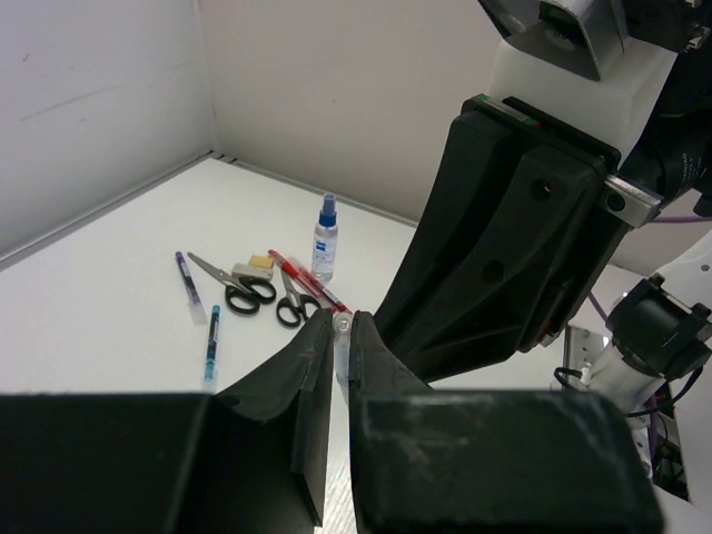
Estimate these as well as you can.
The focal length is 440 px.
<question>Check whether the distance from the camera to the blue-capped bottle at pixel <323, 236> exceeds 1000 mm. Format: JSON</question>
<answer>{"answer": false}</answer>
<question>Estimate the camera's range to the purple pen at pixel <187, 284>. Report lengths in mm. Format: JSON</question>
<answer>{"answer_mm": 567}</answer>
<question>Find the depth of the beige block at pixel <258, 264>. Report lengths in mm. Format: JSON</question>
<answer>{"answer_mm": 609}</answer>
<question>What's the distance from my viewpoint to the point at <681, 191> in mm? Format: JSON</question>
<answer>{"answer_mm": 198}</answer>
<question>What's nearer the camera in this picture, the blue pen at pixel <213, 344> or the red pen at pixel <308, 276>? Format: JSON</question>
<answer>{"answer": "blue pen"}</answer>
